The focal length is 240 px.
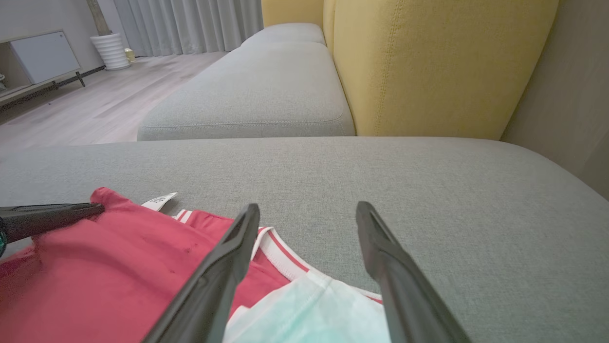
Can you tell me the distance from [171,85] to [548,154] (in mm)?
2478

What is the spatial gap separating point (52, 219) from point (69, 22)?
365.8 cm

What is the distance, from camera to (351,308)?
15.5 cm

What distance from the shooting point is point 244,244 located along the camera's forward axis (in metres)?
0.086

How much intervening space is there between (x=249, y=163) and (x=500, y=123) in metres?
0.528

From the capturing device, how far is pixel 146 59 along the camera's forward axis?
3.398 metres

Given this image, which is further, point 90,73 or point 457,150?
point 90,73

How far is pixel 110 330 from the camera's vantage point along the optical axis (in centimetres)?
14.2

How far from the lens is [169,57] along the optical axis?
11.138 feet

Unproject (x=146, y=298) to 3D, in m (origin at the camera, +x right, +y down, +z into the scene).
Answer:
(-0.113, 0.091, 0.161)

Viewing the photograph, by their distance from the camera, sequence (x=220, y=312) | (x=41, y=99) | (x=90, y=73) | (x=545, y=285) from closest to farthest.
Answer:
(x=220, y=312) → (x=545, y=285) → (x=41, y=99) → (x=90, y=73)

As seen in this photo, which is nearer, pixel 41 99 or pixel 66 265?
pixel 66 265

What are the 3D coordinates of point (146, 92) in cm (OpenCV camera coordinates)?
(-132.5, -65.8, 203.4)

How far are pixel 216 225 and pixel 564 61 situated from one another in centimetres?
59.6

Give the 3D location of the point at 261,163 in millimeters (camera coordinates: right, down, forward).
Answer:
(-59, -10, 333)

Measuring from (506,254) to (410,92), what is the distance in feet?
1.149

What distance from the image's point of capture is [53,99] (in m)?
2.071

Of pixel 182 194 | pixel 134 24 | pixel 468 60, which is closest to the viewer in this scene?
pixel 182 194

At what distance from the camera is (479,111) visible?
1.582ft

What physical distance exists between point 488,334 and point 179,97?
767 millimetres

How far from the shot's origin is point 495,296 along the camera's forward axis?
0.175 m

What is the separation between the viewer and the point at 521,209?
0.832ft

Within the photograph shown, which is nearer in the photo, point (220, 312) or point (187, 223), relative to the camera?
point (220, 312)
